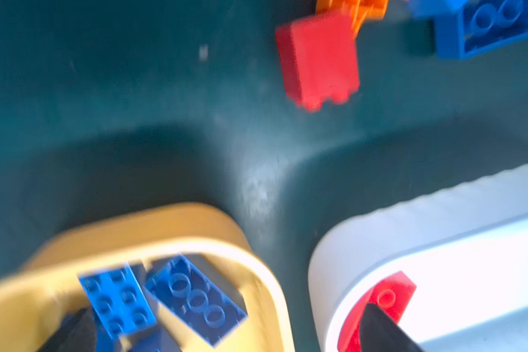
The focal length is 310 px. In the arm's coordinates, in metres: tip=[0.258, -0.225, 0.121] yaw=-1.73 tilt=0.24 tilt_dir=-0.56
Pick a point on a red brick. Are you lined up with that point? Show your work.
Red brick: at (318, 59)
Where the gripper would land: (205, 176)
Error right in the image ≈ 0.058 m
Error up in the image ≈ 0.069 m
Image right, in the arm's axes = (cos(yaw), sin(yaw)) = (cos(-1.73), sin(-1.73)) = (-0.159, -0.987)
Image up, in the arm's axes = (-sin(yaw), cos(yaw)) = (0.987, -0.159)
Move = error right · image right + error up · image up = 0.058 · (-0.159, -0.987) + 0.069 · (0.987, -0.159) = (0.059, -0.068) m
Goal = tip + move = (0.258, -0.225) + (0.059, -0.068) = (0.317, -0.293) m
Length of the move = √(0.059² + (-0.068)²) = 0.090 m
Lined up (within 0.02 m)? 0.090 ≥ 0.02, so no
